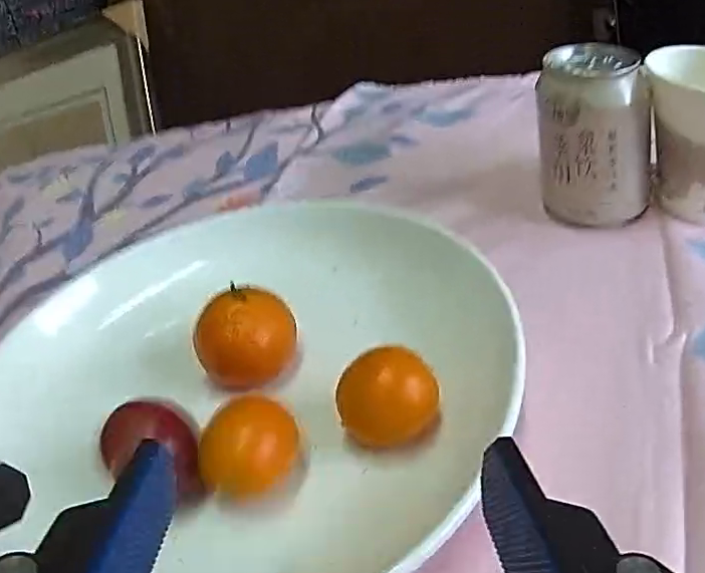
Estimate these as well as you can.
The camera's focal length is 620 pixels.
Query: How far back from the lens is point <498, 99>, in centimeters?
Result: 48.6 cm
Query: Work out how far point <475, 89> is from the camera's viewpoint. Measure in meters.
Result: 0.510 m
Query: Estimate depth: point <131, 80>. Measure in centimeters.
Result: 110.9 cm
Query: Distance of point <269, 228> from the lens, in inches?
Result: 13.6 in
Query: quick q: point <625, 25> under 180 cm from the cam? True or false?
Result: true
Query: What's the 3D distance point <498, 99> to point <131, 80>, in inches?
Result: 34.2 in
